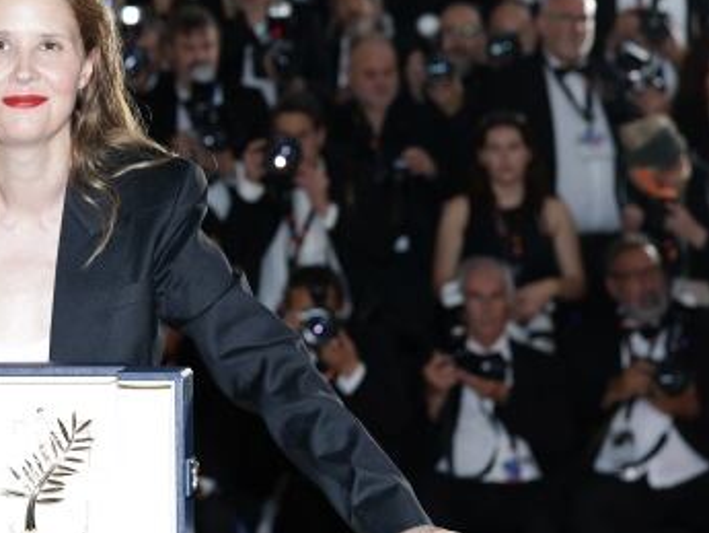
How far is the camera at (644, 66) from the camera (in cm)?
608.4
